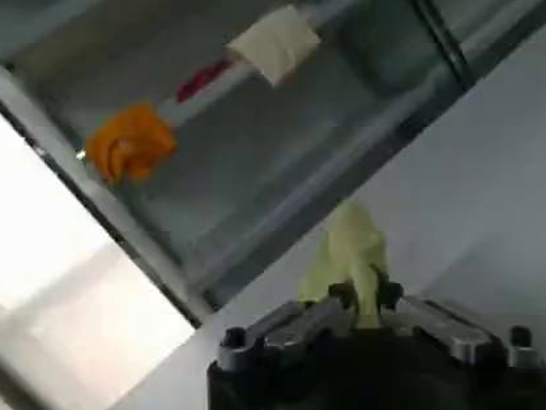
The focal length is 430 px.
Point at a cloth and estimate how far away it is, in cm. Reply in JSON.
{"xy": [132, 142], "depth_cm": 101.4}
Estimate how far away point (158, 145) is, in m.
1.034
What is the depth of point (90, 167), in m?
1.020
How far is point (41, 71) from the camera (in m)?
1.186
